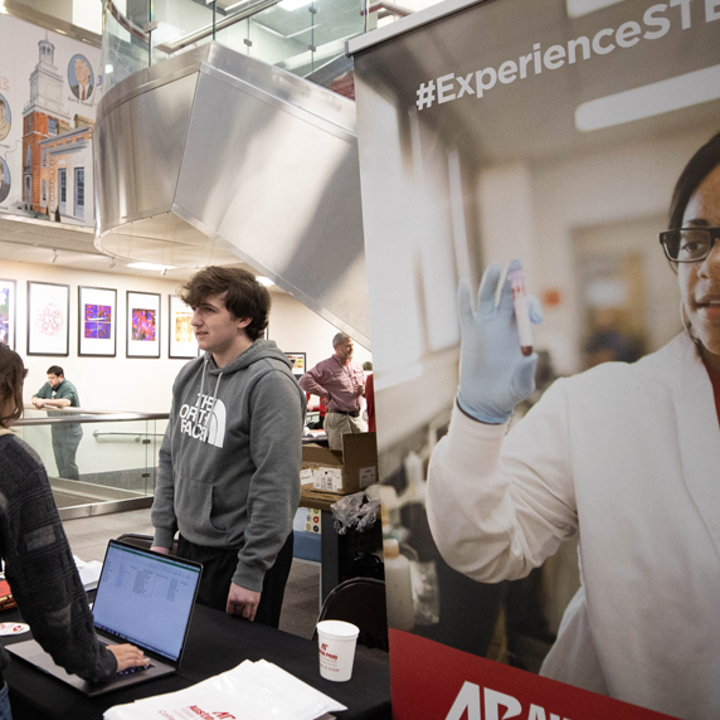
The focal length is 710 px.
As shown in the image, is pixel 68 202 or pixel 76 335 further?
pixel 76 335

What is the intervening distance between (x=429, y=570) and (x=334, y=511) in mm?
2566

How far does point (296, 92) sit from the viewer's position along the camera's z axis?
3428 mm

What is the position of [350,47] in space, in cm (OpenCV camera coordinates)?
(-2, -59, 138)

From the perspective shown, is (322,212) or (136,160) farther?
(136,160)

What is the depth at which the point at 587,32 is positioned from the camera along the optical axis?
1.08 meters

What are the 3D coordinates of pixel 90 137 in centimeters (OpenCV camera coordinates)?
(-318, -260, 833)

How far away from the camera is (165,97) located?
3.76 meters

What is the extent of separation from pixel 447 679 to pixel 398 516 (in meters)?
0.30

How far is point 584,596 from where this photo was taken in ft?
3.59

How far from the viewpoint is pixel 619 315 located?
3.42 feet

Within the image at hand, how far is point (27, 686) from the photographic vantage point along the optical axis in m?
1.42

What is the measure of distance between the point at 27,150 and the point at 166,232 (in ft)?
15.8

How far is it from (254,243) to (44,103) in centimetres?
618

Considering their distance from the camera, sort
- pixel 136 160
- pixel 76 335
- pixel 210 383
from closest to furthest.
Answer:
pixel 210 383, pixel 136 160, pixel 76 335

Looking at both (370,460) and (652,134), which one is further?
(370,460)

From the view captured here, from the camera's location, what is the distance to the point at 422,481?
1.29m

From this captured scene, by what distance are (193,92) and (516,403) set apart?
3026mm

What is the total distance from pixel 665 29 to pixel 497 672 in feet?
3.32

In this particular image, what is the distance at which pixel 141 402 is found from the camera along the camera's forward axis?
12.3 m

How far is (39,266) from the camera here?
1074cm

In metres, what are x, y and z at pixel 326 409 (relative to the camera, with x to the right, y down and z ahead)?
(-0.34, 0.50, 7.02)

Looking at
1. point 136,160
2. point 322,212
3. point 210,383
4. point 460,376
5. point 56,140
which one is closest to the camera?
point 460,376
